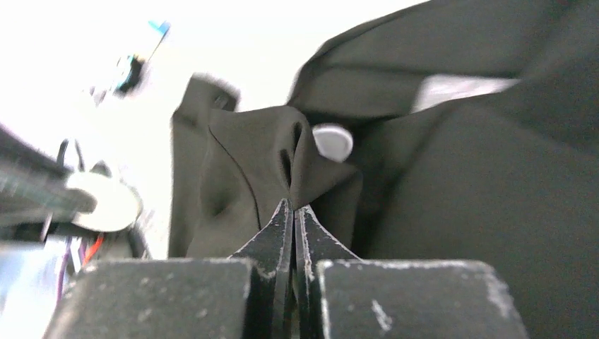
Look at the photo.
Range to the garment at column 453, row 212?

187 mm

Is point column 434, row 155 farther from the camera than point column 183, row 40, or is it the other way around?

point column 183, row 40

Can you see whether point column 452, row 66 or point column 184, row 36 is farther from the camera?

point column 184, row 36

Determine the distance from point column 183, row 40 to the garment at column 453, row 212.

445 mm

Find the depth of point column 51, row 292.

440 mm

